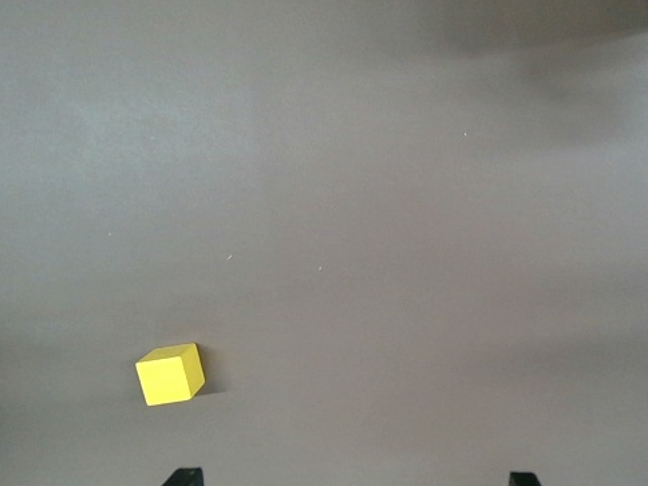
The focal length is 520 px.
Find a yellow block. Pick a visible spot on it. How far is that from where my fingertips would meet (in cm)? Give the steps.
Where the fingertips would meet: pixel (361, 485), depth ≈ 16.4 cm
Yellow block: pixel (170, 374), depth ≈ 53.8 cm
Ahead = object depth − fingertip depth = 53.8 − 16.4 = 37.4 cm
Right of the fingertips ≈ -22.4 cm
Down from the fingertips ≈ 2.1 cm
Distance = √(ahead² + right² + down²) = √(37.4² + (-22.4)² + 2.1²) = 43.6 cm
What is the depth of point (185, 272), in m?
0.569
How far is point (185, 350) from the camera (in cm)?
56.2
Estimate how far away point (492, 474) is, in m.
0.631
